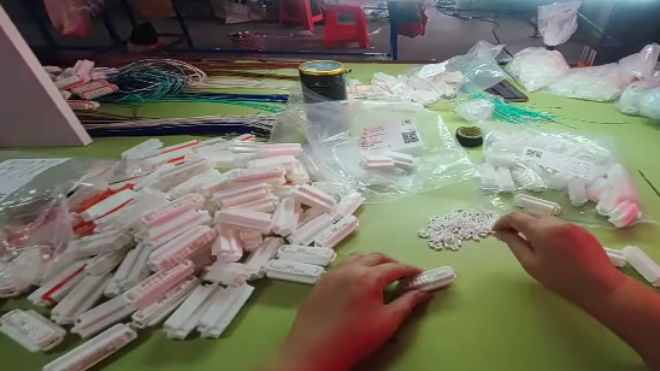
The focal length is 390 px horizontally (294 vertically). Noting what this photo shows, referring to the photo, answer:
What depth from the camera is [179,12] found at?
3.097m

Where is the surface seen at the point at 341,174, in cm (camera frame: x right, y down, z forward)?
(1.6, -2.0, 52.6)

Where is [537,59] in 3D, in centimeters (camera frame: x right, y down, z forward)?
(47.4, -38.5, 78.8)

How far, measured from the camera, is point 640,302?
0.286 metres

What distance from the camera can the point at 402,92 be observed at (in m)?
0.749

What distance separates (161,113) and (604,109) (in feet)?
2.847

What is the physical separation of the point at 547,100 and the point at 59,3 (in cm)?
247.8

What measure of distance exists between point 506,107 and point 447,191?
344 millimetres

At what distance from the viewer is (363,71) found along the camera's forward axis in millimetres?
943

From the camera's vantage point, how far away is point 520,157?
19.21 inches

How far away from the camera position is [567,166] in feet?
1.562

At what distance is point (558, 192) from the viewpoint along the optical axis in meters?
0.501

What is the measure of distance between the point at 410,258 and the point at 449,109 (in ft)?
1.356

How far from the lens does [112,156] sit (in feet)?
2.250

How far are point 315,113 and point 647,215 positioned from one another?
48.7 cm

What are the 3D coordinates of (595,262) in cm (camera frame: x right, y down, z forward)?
(22.6, 9.2, 31.2)

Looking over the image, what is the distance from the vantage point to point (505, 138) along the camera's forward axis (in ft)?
1.842

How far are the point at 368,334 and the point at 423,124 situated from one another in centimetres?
38.9
